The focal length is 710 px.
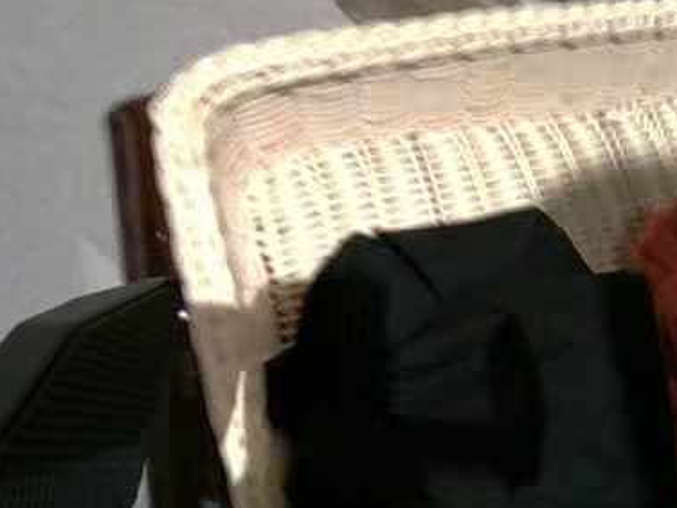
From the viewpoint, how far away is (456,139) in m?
0.331

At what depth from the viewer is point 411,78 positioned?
0.922 feet

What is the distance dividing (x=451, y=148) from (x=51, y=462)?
10.97 inches

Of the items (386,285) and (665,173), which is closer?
(386,285)

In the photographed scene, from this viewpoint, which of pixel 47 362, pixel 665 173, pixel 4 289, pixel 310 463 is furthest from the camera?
pixel 4 289

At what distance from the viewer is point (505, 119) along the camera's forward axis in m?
0.329

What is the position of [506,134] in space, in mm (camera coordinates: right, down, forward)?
(82, -58, 337)

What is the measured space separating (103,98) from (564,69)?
0.507 metres

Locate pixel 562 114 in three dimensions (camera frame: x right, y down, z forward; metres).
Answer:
(0.110, -0.069, 0.338)

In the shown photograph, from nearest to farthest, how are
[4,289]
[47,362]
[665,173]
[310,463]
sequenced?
[47,362]
[310,463]
[665,173]
[4,289]

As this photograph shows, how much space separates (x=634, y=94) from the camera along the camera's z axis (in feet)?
1.109

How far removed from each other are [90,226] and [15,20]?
22.5 cm

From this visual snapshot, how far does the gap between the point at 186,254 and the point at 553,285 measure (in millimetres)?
135

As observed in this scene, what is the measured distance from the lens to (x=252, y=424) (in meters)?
0.252

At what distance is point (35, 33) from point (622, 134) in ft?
1.902

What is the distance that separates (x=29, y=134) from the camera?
2.227 ft

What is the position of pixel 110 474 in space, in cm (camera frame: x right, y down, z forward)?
(-2.8, 2.7, 8.9)

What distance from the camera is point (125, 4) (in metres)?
0.708

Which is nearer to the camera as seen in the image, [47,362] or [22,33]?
[47,362]

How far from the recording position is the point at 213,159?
0.873 feet

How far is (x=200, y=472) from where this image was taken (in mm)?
278

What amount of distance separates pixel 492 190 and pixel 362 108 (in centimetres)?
8.6

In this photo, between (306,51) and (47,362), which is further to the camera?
(306,51)
